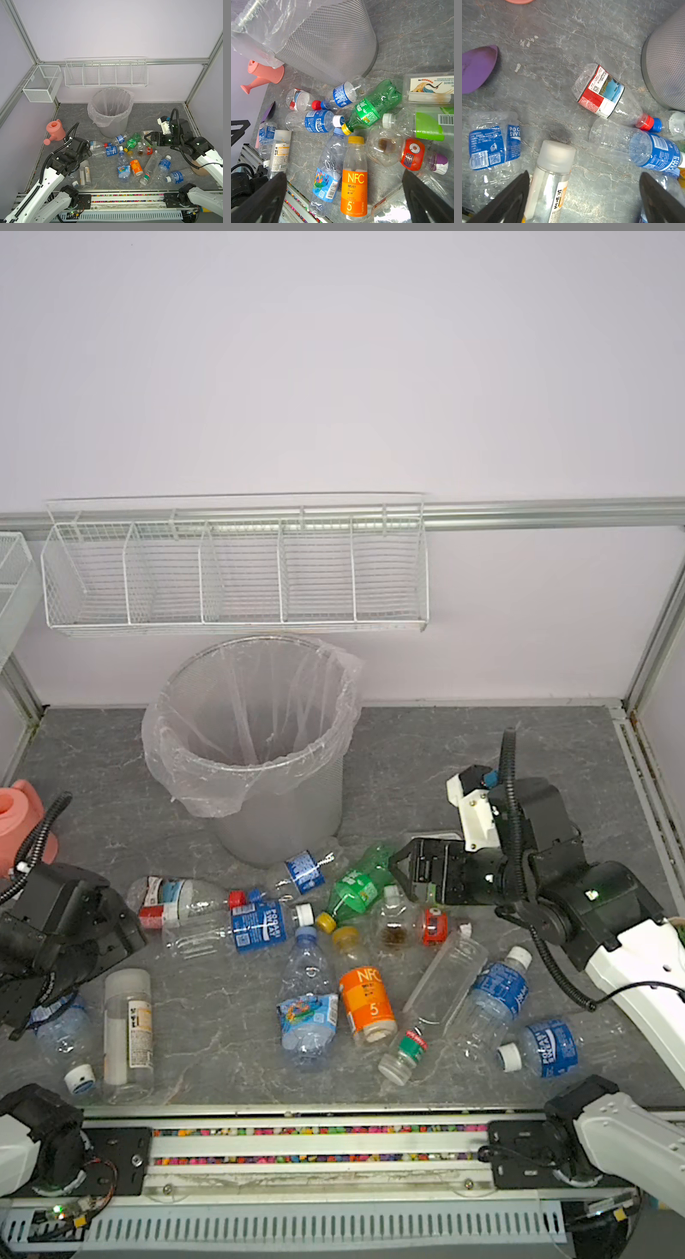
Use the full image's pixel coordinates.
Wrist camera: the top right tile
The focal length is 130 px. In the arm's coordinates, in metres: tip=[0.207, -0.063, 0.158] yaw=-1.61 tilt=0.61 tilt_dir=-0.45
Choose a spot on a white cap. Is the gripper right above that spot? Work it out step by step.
White cap: pixel (556, 156)
Going straight down, the gripper lands at: (561, 150)
Error right in the image ~ -0.008 m
Error up in the image ~ -0.007 m
Image right, in the arm's axes = (cos(yaw), sin(yaw)) = (cos(-1.61), sin(-1.61)) = (-0.039, -0.999)
Image up, in the arm's axes = (-sin(yaw), cos(yaw)) = (0.999, -0.039)
Move = error right * image right + error up * image up = -0.008 * (-0.039, -0.999) + (-0.007) * (0.999, -0.039) = (-0.007, 0.008) m
Target = tip + move = (0.207, -0.063) + (-0.007, 0.008) = (0.200, -0.055) m
Length of the move = sqrt((-0.007)**2 + 0.008**2) = 0.011 m
Lined up (within 0.02 m)? 0.011 < 0.02, so yes
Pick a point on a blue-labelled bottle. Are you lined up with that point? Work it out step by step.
Blue-labelled bottle: pixel (651, 150)
Going straight down, the gripper lands at: (561, 150)
Error right in the image ~ 0.153 m
Error up in the image ~ -0.005 m
Image right, in the arm's axes = (cos(yaw), sin(yaw)) = (cos(-1.61), sin(-1.61)) = (-0.039, -0.999)
Image up, in the arm's axes = (-sin(yaw), cos(yaw)) = (0.999, -0.039)
Move = error right * image right + error up * image up = 0.153 * (-0.039, -0.999) + (-0.005) * (0.999, -0.039) = (-0.011, -0.153) m
Target = tip + move = (0.207, -0.063) + (-0.011, -0.153) = (0.196, -0.216) m
Length of the move = sqrt((-0.011)**2 + (-0.153)**2) = 0.153 m
Lined up (within 0.02 m)? 0.153 >= 0.02, so no
